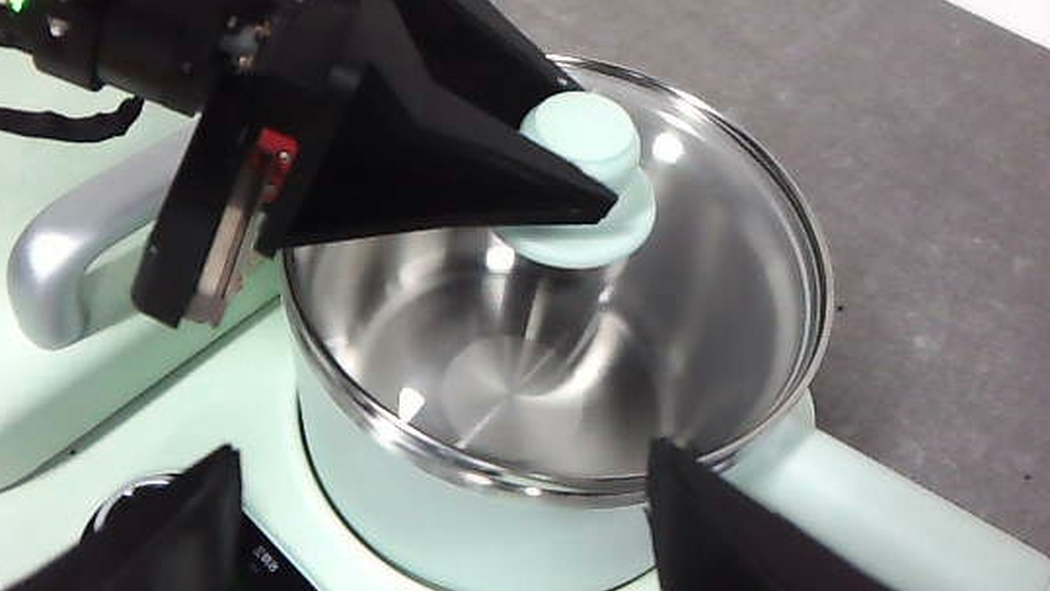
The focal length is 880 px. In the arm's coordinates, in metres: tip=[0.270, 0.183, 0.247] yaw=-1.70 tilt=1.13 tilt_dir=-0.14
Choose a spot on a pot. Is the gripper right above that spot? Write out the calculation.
Pot: at (466, 361)
Spot straight below the gripper: below the picture
Offset right in the picture ≈ 0.012 m
Offset up in the picture ≈ 0.125 m
Picture right, in the arm's axes = (cos(yaw), sin(yaw)) = (cos(-1.70), sin(-1.70)) = (-0.129, -0.992)
Picture up, in the arm's axes = (-sin(yaw), cos(yaw)) = (0.992, -0.129)
Move = offset right * picture right + offset up * picture up = 0.012 * (-0.129, -0.992) + 0.125 * (0.992, -0.129) = (0.122, -0.028) m
Goal = tip + move = (0.270, 0.183) + (0.122, -0.028) = (0.392, 0.155) m
Distance to move = sqrt(0.122^2 + (-0.028)^2) = 0.125 m
Lined up (within 0.02 m)? 0.125 >= 0.02, so no
